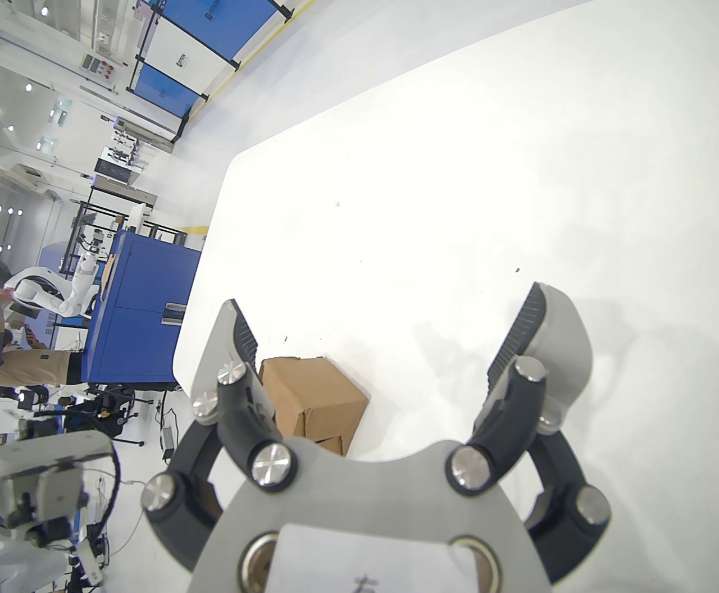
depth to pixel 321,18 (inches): 93.2
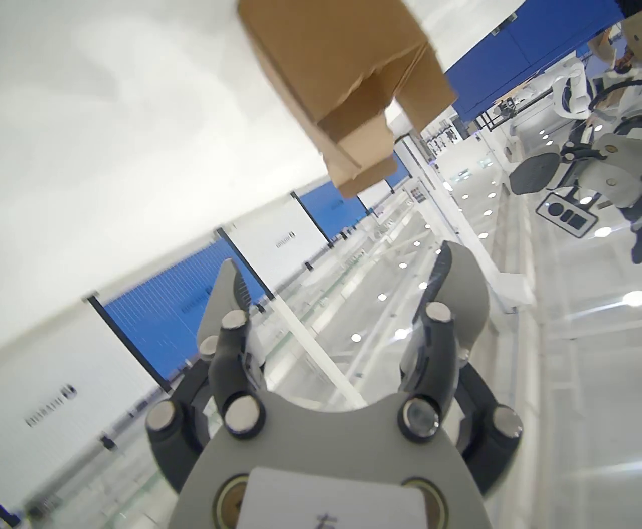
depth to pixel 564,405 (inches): 125.5
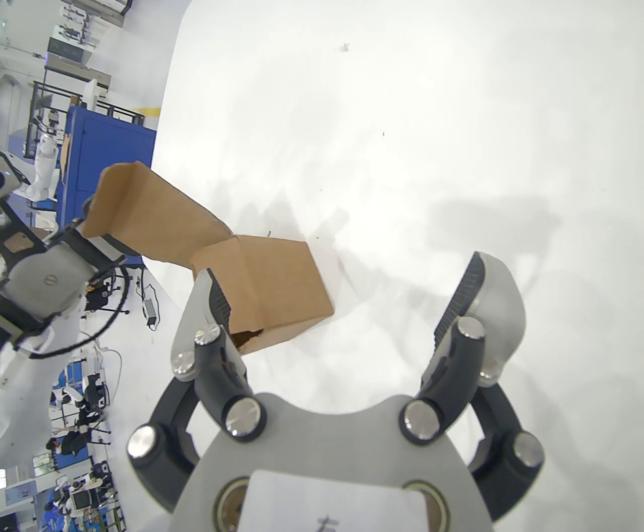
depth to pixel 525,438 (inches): 2.5
